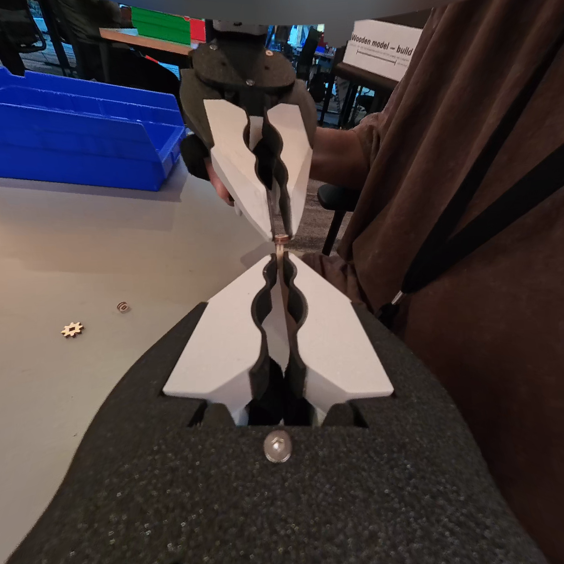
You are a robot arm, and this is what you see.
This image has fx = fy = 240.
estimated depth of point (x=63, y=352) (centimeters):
19.9
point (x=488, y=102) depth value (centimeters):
17.2
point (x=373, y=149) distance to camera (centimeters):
31.2
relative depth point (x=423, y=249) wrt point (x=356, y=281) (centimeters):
-10.6
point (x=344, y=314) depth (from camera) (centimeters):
9.1
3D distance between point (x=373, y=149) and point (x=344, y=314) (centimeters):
30.5
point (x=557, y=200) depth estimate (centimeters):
13.1
